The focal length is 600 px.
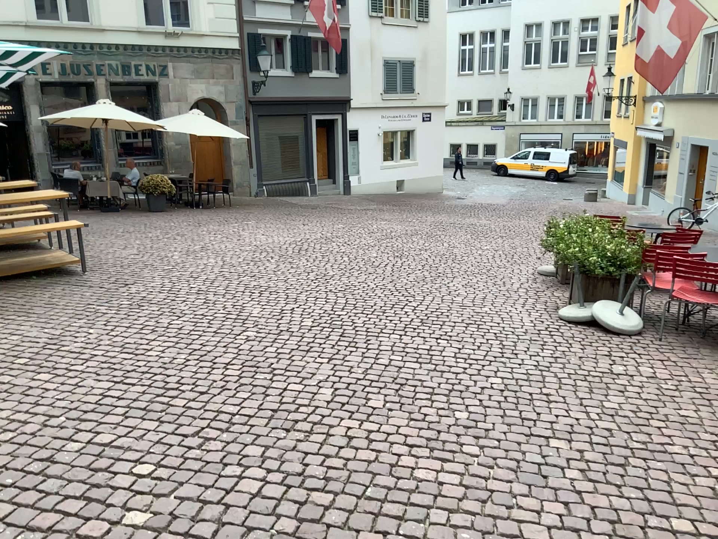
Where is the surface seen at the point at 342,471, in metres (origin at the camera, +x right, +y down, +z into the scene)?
(-0.05, 0.99, 2.92)

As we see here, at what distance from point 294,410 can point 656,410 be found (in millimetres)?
2323

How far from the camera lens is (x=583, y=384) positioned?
425 cm

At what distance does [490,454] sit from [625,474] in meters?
0.66

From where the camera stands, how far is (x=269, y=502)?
262 centimetres

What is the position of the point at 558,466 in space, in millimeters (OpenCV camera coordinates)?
(1048, 1001, 3047)

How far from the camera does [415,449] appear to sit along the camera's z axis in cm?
319

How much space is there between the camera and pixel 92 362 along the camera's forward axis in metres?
4.40

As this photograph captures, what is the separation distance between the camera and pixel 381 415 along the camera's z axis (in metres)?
3.63

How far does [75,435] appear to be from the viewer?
320 centimetres

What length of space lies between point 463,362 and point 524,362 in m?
0.49

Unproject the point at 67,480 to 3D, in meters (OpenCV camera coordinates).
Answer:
(-1.31, 0.97, 2.74)

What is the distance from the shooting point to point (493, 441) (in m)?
3.32

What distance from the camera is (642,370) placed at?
4.59 metres

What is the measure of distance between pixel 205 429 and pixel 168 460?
1.27 feet

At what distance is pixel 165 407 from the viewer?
3.61m
